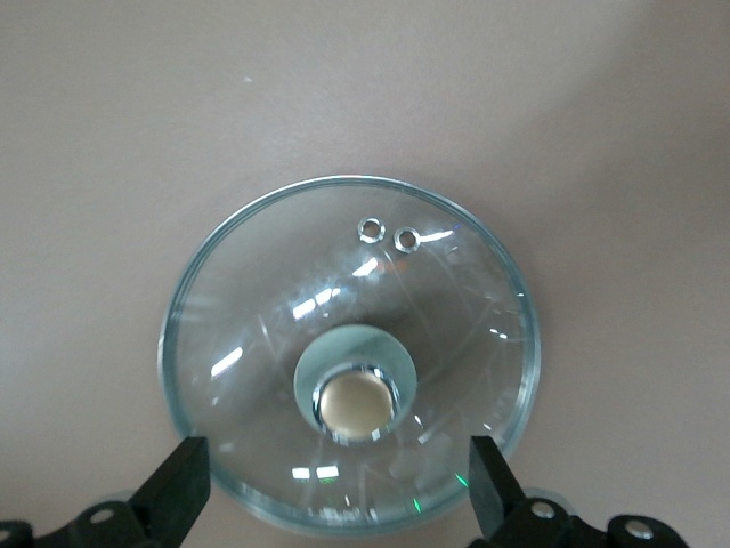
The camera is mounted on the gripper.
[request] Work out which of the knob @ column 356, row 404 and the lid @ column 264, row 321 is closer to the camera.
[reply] The knob
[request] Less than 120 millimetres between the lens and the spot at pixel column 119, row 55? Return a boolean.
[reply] False
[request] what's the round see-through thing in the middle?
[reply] A glass lid
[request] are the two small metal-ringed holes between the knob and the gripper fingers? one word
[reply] No
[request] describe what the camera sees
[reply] A round clear glass lid with a central knob and two small metal-rimmed holes sits on a plain beige-grey surface, with two black gripper fingers at the bottom of the view.
